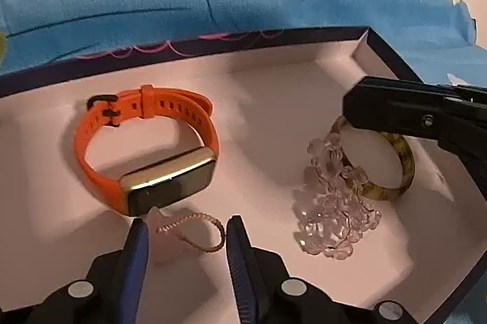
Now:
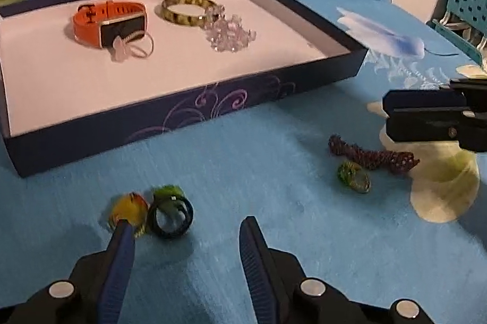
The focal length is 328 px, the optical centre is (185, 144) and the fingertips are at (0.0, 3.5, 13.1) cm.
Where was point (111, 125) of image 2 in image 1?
out of view
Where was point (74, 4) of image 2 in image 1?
[82, 86]
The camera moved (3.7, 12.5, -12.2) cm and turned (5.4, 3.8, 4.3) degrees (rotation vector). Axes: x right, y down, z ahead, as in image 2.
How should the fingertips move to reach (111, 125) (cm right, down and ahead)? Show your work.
Match in image 1: out of view, so can't triangulate
Depth ≈ 17.0 cm
Right of the camera = (x - centre x) · depth / focal length = (111 - 185) · 17.0 / 328 = -3.8 cm
Down from the camera = (y - centre y) · depth / focal length = (125 - 144) · 17.0 / 328 = -1.0 cm
From the fingertips = (right, down, depth) - fingertips = (-3.8, -1.0, 17.0) - (0.0, 3.5, 13.1) = (-3.8, -4.5, 3.9) cm
Would the fingertips close on that exact spot? no
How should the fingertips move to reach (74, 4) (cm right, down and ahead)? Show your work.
Match in image 1: (82, 86)
Lens distortion: too large to triangulate
Depth ≈ 28.3 cm
Right of the camera ≈ -10.7 cm
Down from the camera ≈ -13.5 cm
From the fingertips = (right, down, depth) - fingertips = (-10.7, -13.5, 28.3) - (0.0, 3.5, 13.1) = (-10.7, -17.0, 15.2) cm
Would the fingertips close on that exact spot? no
